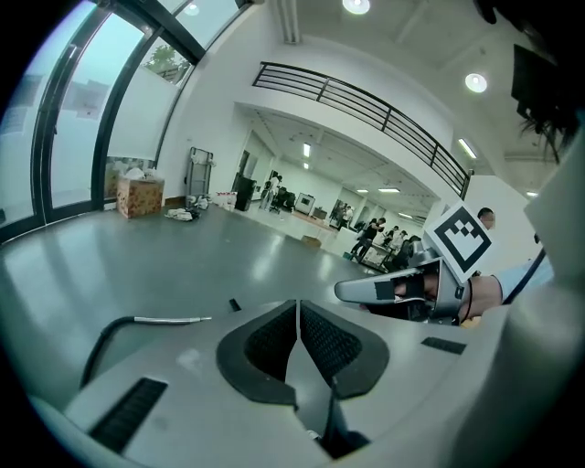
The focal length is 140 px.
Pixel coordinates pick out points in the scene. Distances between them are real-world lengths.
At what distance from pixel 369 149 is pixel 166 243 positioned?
3578 mm

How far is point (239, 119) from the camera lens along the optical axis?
2650mm

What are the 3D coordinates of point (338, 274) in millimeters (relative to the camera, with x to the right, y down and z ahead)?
(686, 665, 2156)

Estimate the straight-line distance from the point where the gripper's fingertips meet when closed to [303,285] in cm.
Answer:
153.0

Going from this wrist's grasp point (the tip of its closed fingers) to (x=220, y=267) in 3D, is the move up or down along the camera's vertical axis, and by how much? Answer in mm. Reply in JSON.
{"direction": "down", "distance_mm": 282}

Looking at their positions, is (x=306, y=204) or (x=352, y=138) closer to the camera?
(x=352, y=138)

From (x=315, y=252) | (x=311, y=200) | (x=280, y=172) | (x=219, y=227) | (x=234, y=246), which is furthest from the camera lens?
(x=280, y=172)

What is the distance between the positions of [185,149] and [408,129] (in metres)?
4.53

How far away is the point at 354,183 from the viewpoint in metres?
5.86

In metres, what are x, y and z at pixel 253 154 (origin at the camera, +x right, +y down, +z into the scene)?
(-1.609, -3.012, 4.675)

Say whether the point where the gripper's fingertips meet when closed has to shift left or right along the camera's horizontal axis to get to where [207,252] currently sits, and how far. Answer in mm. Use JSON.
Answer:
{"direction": "left", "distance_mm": 986}

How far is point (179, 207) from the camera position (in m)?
2.00

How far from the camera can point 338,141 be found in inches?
118.03

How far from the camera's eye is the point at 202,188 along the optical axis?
246.1 centimetres

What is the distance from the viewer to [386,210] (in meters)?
6.27

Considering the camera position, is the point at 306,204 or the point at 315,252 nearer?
the point at 315,252

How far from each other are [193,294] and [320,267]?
1753mm

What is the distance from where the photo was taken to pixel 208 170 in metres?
2.46

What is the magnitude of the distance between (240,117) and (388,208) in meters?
7.16

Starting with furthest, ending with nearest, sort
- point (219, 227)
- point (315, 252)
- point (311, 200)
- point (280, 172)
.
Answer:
point (280, 172), point (311, 200), point (315, 252), point (219, 227)

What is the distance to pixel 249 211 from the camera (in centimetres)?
448.3

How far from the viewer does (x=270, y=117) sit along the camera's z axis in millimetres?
3073

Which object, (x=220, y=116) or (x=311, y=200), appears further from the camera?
(x=311, y=200)

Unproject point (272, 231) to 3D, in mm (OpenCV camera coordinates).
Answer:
(-494, -46, 2872)

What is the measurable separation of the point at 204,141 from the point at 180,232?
73.64 inches

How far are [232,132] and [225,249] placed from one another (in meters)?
2.91

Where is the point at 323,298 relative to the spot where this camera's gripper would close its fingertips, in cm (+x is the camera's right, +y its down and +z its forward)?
(28.7, 66.3, 133.0)
